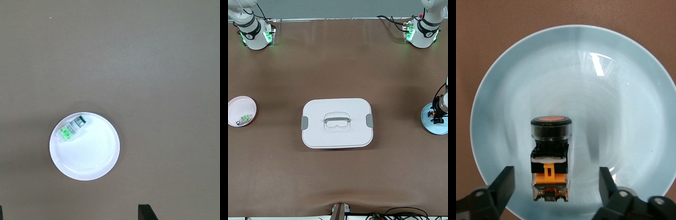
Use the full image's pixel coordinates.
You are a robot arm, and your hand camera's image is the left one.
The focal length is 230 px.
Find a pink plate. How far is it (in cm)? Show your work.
Pixel: (93, 155)
Edge pixels: (49, 146), (120, 146)
Size in the image = 120 - 49 = 71 px
Actual size ≈ 18.6 cm
Distance = focal length × actual size / size in the image = 230 × 18.6 / 71 = 60.3 cm
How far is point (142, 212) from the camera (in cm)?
14.0
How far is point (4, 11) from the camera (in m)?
0.568
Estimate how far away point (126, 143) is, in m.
0.615
